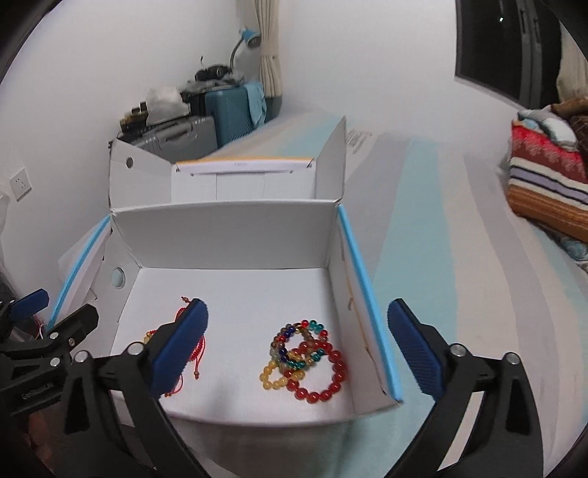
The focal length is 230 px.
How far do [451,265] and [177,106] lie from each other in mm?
1052

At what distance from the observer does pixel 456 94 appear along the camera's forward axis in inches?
30.23

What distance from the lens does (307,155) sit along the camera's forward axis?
2.573 feet

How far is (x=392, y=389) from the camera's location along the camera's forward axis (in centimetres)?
11.9

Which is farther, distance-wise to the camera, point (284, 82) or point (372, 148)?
point (284, 82)

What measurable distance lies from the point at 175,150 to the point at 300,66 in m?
0.848

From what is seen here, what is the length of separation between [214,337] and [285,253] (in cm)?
15.3

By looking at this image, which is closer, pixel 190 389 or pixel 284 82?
pixel 190 389

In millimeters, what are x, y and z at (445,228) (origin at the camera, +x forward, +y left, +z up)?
(465, -348, 25)

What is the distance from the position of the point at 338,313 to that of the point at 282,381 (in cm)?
11.1

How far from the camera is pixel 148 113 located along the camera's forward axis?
0.645 m

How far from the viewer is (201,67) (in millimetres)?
863

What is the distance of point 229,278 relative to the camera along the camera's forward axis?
327mm

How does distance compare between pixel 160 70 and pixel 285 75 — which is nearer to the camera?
pixel 160 70

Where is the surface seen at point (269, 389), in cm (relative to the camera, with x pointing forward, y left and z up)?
(20.9, 3.4, -16.7)

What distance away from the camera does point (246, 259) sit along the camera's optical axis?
1.072 feet

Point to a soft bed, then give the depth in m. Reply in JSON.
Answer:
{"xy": [441, 257], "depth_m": 0.382}

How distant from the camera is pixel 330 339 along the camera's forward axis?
260mm
